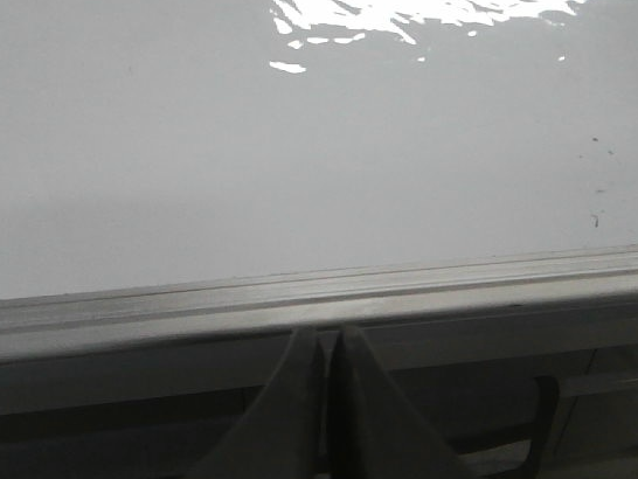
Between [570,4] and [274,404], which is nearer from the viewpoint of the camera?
[274,404]

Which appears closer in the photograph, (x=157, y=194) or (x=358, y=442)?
(x=358, y=442)

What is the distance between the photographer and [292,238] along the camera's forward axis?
201 mm

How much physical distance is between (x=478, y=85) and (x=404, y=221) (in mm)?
59

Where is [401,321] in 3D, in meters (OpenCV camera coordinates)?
(0.028, 0.028, 0.200)

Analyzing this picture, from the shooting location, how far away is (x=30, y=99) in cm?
19.4

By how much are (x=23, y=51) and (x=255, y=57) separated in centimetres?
7.7

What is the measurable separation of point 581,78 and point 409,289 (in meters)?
0.106

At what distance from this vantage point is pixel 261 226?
7.88 inches

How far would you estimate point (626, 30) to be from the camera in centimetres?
22.2

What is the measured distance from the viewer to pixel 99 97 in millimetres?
196

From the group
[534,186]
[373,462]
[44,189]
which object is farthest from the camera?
[534,186]

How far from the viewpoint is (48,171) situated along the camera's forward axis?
193 mm

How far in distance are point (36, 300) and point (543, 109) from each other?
19.0 cm

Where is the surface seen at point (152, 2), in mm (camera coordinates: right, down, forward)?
(-59, -84, 201)

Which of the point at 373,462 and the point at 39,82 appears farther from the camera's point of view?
the point at 39,82

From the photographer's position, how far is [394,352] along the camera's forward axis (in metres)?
0.210

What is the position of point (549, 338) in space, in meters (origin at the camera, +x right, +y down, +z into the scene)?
(0.086, 0.037, 0.217)

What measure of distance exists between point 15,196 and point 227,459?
6.08 inches

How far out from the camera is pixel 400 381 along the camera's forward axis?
229 mm

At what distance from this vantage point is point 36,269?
0.624 ft

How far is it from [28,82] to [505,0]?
175 mm

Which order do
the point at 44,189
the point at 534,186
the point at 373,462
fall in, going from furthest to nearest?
the point at 534,186 > the point at 44,189 > the point at 373,462
